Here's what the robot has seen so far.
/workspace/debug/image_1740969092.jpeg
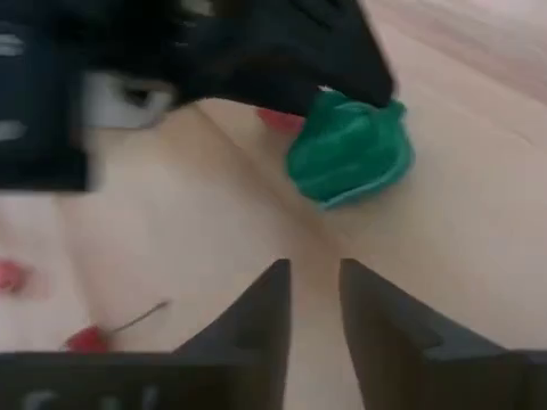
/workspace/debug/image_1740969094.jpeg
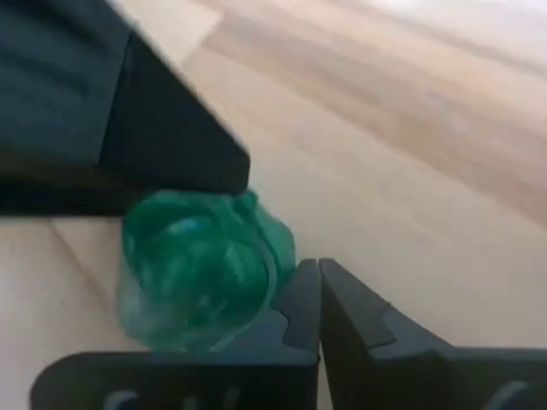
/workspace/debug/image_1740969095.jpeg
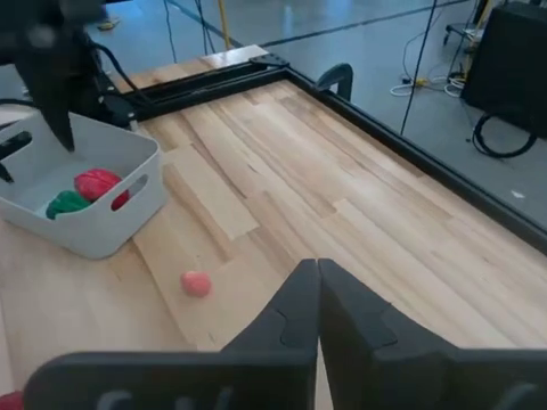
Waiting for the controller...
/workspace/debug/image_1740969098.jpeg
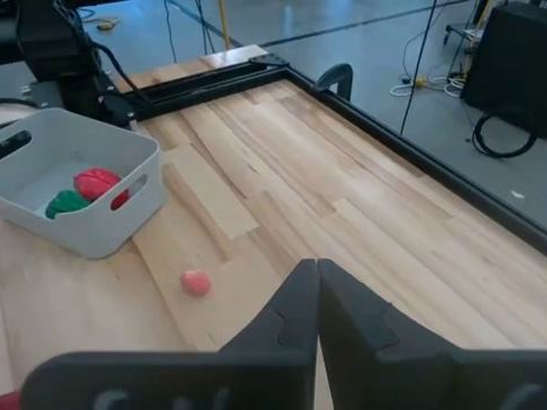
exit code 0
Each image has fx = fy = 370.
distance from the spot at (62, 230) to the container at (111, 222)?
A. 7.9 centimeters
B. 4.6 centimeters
B. 4.6 centimeters
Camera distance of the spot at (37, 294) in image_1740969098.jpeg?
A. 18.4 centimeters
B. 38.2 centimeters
B. 38.2 centimeters
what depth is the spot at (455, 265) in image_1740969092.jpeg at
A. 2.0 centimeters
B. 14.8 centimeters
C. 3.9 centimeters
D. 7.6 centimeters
B. 14.8 centimeters
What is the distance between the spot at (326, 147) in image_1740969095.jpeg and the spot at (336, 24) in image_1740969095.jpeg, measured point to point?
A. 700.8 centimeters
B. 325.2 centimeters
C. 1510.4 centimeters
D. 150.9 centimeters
B. 325.2 centimeters
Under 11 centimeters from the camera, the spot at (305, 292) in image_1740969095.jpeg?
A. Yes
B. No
A. Yes
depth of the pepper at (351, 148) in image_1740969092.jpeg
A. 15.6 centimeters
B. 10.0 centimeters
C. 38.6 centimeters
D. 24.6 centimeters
A. 15.6 centimeters
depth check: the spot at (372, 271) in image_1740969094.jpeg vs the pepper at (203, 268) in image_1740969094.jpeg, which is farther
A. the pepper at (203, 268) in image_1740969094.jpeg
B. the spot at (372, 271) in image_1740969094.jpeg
B. the spot at (372, 271) in image_1740969094.jpeg
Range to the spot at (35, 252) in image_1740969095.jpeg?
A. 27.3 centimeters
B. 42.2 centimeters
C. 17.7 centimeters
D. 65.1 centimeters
B. 42.2 centimeters
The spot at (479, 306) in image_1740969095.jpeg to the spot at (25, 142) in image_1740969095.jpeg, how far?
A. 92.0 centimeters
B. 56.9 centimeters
B. 56.9 centimeters
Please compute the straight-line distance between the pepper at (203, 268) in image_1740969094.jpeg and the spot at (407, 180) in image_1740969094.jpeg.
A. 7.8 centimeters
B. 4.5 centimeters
A. 7.8 centimeters
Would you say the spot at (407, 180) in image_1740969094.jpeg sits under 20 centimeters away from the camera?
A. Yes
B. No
A. Yes
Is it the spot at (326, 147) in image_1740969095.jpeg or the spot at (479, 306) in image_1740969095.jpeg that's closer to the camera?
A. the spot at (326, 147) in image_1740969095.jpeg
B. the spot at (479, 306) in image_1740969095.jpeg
B. the spot at (479, 306) in image_1740969095.jpeg
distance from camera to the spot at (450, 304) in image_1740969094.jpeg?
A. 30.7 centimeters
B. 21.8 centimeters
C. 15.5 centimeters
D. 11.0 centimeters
D. 11.0 centimeters
